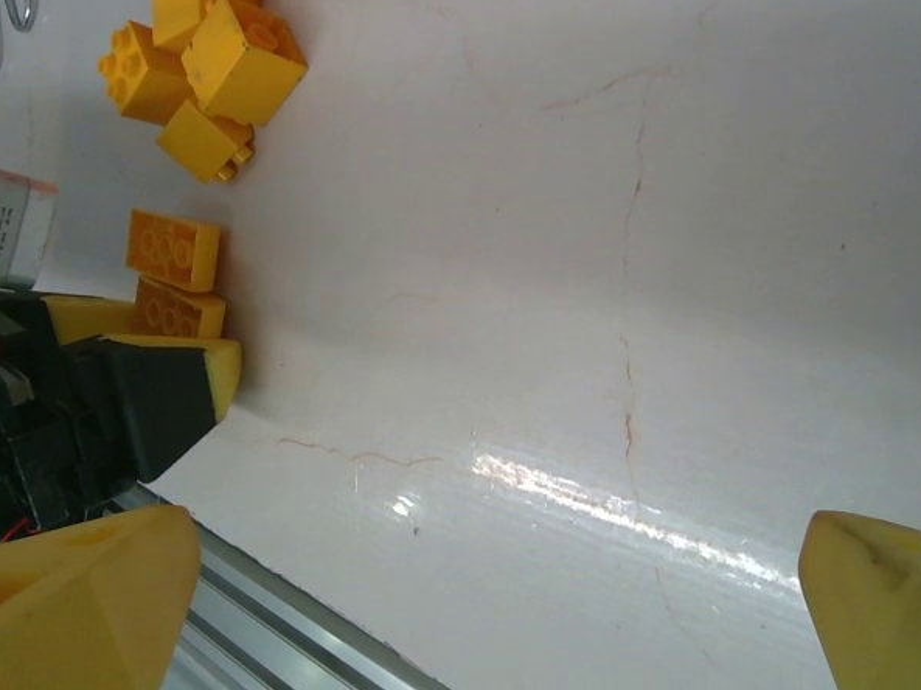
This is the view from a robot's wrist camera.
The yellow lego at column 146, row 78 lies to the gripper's left.
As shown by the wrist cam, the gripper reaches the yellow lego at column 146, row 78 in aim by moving up.
